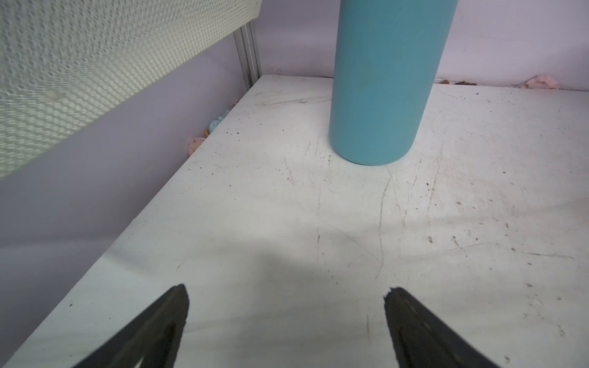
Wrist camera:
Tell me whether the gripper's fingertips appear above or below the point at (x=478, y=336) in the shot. above
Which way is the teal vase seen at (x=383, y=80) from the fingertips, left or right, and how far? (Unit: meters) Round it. right: 0.08
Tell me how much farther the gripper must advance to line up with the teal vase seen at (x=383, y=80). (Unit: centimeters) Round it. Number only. 13
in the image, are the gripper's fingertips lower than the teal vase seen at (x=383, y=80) yes
